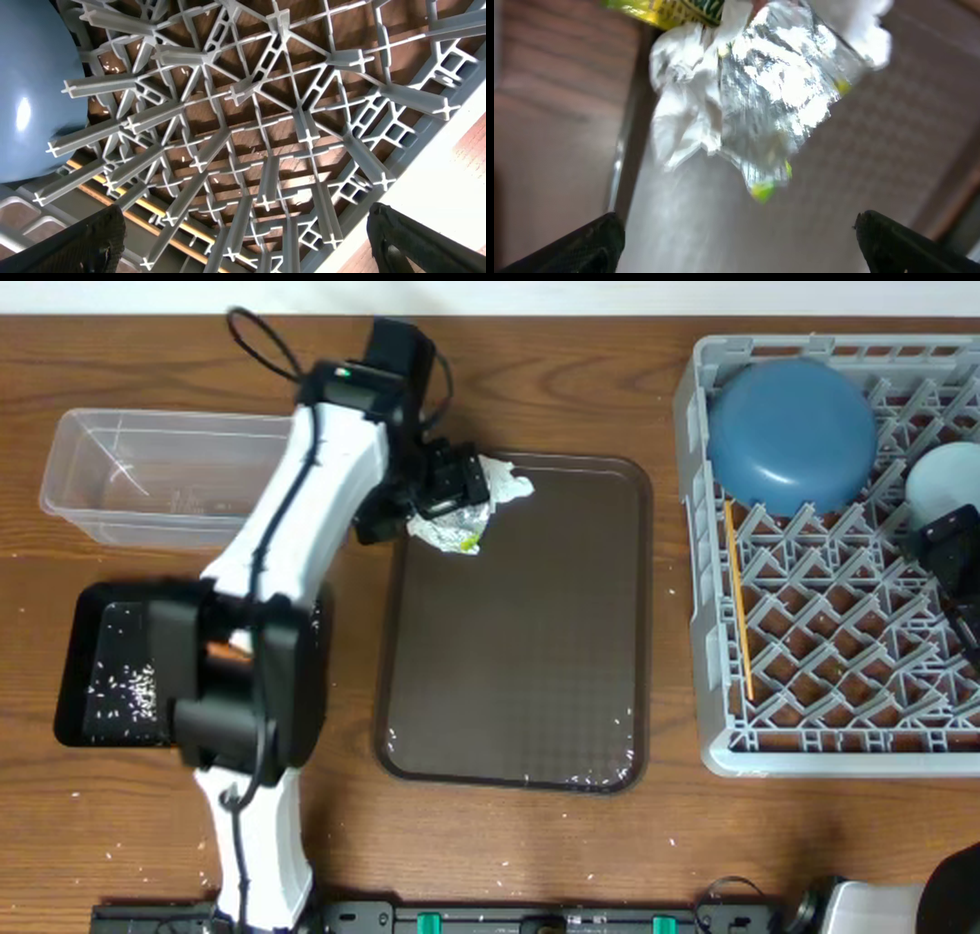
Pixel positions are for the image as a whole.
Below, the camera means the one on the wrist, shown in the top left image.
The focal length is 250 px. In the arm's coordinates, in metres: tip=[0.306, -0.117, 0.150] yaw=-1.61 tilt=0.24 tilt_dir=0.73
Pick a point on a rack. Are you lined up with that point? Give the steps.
Rack: pixel (266, 182)
Spot straight below the gripper: (268, 132)
Error right in the image ≈ 0.002 m
Error up in the image ≈ -0.035 m
Image right, in the arm's axes = (cos(yaw), sin(yaw)) = (cos(-1.61), sin(-1.61)) = (-0.039, -0.999)
Image up, in the arm's axes = (-sin(yaw), cos(yaw)) = (0.999, -0.039)
Move = error right · image right + error up · image up = 0.002 · (-0.039, -0.999) + (-0.035) · (0.999, -0.039) = (-0.035, -0.001) m
Target = tip + move = (0.306, -0.117) + (-0.035, -0.001) = (0.271, -0.118) m
Length of the move = √((-0.035)² + (-0.001)²) = 0.035 m
Lined up (within 0.02 m)? 0.035 ≥ 0.02, so no
